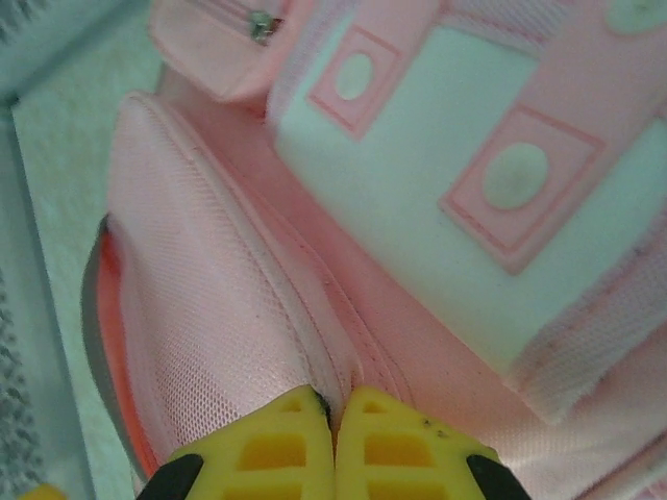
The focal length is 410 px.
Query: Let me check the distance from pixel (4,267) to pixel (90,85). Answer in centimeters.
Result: approximately 30.6 centimeters
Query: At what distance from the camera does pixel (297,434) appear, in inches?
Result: approximately 2.8 inches
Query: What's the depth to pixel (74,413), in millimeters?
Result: approximately 598 millimeters
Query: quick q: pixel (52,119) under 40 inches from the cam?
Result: yes
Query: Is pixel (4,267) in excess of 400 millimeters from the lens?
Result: yes
